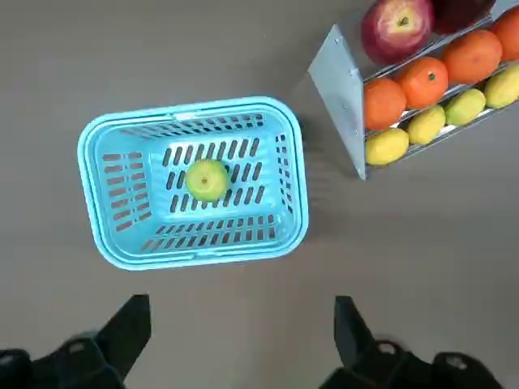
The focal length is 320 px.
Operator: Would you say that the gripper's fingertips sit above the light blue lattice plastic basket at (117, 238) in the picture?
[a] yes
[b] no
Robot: b
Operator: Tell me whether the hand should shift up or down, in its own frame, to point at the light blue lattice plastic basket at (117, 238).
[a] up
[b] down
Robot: b
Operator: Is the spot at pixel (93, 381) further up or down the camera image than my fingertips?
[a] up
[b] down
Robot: b
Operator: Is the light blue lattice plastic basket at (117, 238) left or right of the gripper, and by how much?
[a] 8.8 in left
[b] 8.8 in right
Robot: a
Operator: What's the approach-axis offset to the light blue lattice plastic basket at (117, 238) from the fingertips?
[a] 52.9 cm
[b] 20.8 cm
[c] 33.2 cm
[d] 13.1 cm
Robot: c
